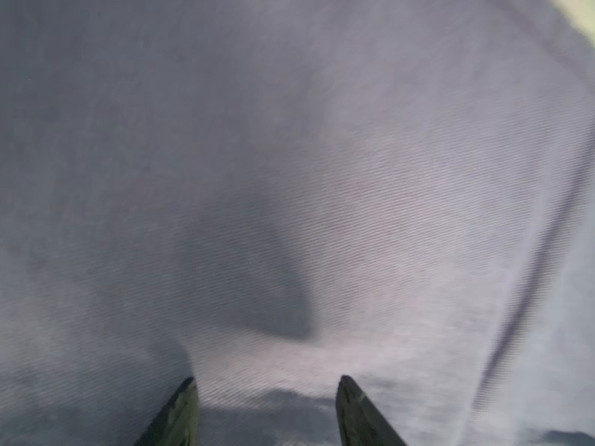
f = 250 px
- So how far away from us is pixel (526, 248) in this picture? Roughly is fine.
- About 15 cm
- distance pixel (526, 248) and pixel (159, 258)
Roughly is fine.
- About 18 cm
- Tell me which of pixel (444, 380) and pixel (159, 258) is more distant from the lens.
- Pixel (444, 380)
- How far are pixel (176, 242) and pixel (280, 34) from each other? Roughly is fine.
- About 7 cm
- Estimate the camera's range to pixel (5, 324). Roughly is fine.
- About 7 cm
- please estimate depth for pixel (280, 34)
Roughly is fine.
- About 9 cm
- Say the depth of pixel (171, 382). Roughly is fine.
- About 9 cm
